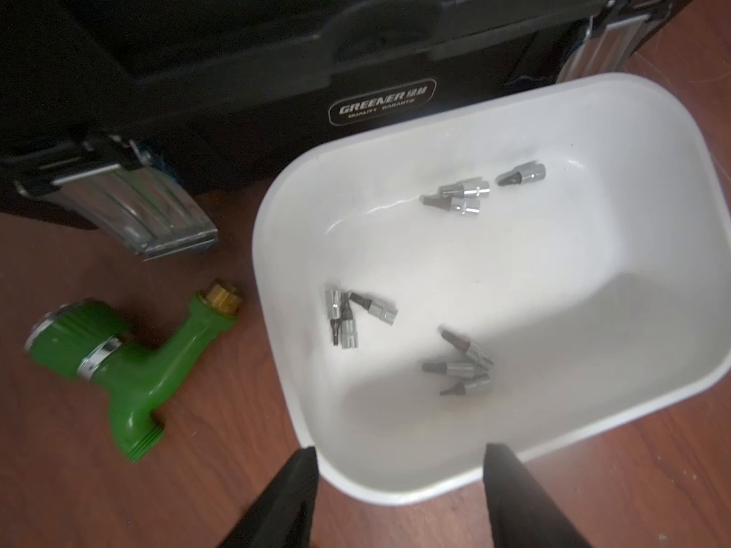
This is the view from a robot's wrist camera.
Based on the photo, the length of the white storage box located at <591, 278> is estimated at 10 in.
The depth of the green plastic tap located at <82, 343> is 7 in.
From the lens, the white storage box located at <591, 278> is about 9 in away.
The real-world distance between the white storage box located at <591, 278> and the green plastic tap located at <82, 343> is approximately 12 in.
